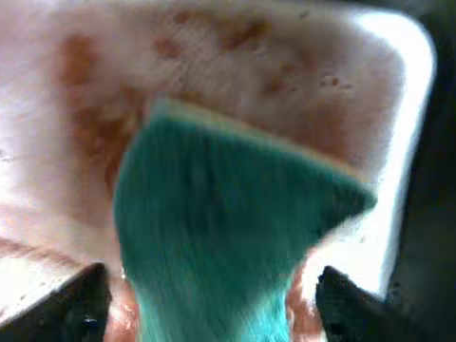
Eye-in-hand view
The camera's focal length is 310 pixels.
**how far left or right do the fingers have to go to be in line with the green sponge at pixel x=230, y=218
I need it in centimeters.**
0.7 right

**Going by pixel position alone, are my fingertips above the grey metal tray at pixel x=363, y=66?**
no

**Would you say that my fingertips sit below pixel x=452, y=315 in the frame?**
no

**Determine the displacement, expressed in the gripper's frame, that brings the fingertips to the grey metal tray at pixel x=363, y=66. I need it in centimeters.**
5.1 right, then 5.9 up, then 3.5 forward

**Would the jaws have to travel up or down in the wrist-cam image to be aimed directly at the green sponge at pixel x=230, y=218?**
up

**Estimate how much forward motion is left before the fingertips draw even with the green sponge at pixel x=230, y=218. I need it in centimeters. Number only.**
1.6

